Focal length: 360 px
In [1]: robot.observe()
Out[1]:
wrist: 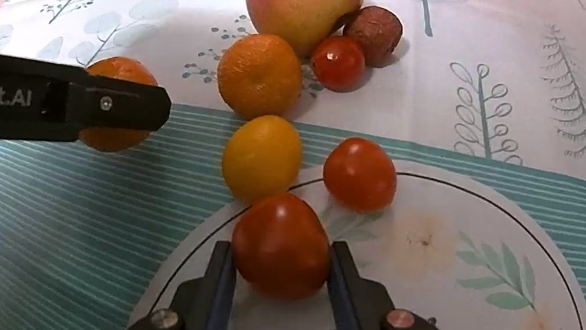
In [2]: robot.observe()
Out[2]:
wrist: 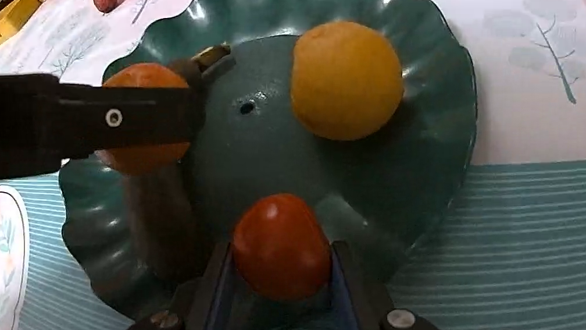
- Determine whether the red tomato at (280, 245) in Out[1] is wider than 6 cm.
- no
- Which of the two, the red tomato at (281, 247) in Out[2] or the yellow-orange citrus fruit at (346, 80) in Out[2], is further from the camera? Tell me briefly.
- The farther one is the yellow-orange citrus fruit.
